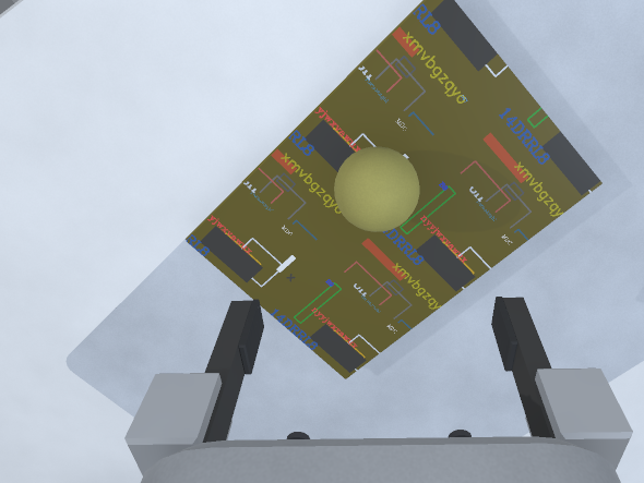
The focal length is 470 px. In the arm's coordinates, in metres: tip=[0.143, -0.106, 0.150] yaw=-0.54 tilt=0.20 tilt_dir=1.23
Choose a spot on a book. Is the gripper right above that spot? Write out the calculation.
Book: pixel (458, 216)
Spot straight below the gripper: (382, 230)
Error right in the image ≈ 0.038 m
Error up in the image ≈ -0.002 m
Image right, in the arm's axes = (cos(yaw), sin(yaw)) = (cos(-0.54), sin(-0.54)) = (0.858, -0.514)
Image up, in the arm's axes = (-sin(yaw), cos(yaw)) = (0.514, 0.858)
Move = error right · image right + error up · image up = 0.038 · (0.858, -0.514) + (-0.002) · (0.514, 0.858) = (0.032, -0.021) m
Goal = tip + move = (0.143, -0.106) + (0.032, -0.021) = (0.175, -0.127) m
Distance to move = √(0.032² + (-0.021)²) = 0.038 m
Lined up (within 0.02 m)? 0.038 ≥ 0.02, so no
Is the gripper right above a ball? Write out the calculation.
Ball: pixel (377, 189)
Spot straight below the gripper: (382, 230)
Error right in the image ≈ -0.002 m
Error up in the image ≈ 0.025 m
Image right, in the arm's axes = (cos(yaw), sin(yaw)) = (cos(-0.54), sin(-0.54)) = (0.858, -0.514)
Image up, in the arm's axes = (-sin(yaw), cos(yaw)) = (0.514, 0.858)
Move = error right · image right + error up · image up = -0.002 · (0.858, -0.514) + 0.025 · (0.514, 0.858) = (0.011, 0.022) m
Goal = tip + move = (0.143, -0.106) + (0.011, 0.022) = (0.154, -0.084) m
Distance to move = √(0.011² + 0.022²) = 0.025 m
Lined up (within 0.02 m)? 0.025 ≥ 0.02, so no
